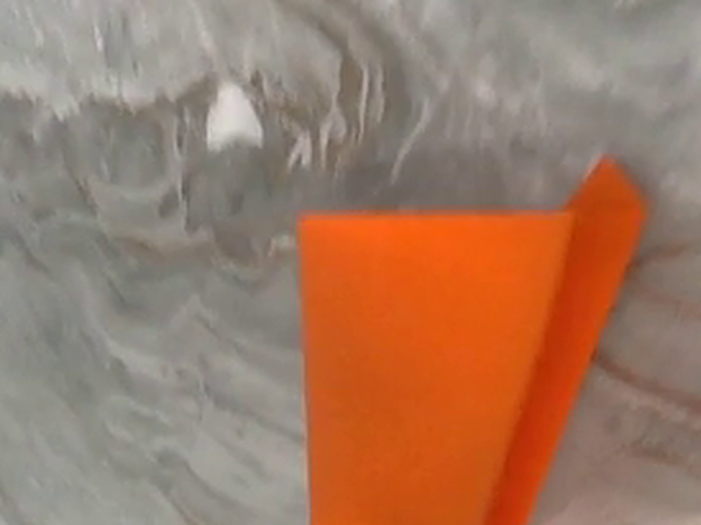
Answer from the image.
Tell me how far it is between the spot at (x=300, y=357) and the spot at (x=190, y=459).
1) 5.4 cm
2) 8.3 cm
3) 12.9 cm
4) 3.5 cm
1
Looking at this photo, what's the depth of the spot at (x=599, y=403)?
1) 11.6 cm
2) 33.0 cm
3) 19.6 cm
3
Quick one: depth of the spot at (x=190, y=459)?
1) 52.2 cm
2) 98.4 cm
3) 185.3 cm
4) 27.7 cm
4
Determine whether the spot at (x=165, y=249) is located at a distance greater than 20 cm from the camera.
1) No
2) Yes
2
